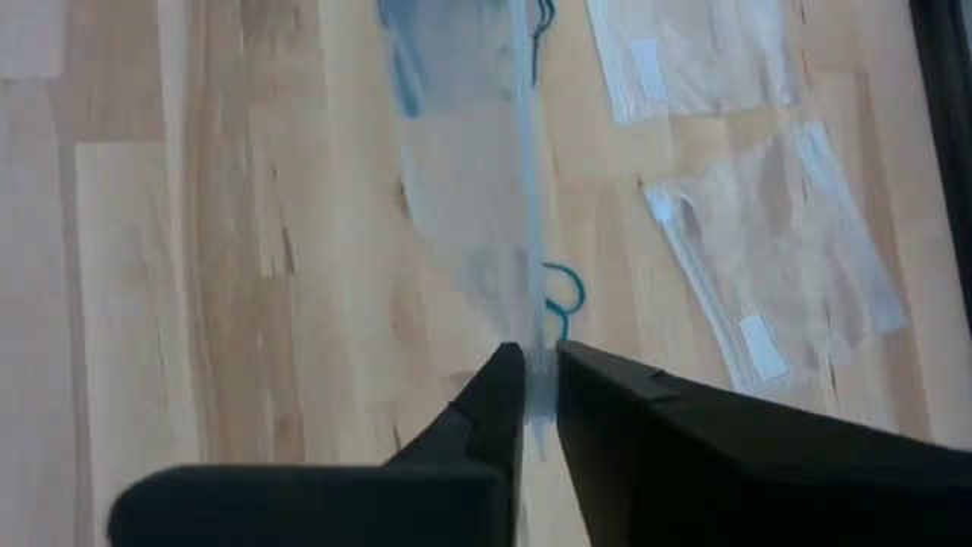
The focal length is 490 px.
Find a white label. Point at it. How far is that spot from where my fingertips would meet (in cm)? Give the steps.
Where the fingertips would meet: at (536, 360), depth ≈ 10.9 cm
White label: at (770, 365), depth ≈ 33.2 cm
Ahead = object depth - fingertip depth = 33.2 - 10.9 = 22.3 cm
Right of the fingertips ≈ 18.1 cm
Down from the fingertips ≈ 4.2 cm
Total distance = √(ahead² + right² + down²) = √(22.3² + 18.1² + 4.2²) = 29.0 cm
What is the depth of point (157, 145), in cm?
26.8
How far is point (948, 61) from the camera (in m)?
0.372
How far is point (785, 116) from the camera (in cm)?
35.3
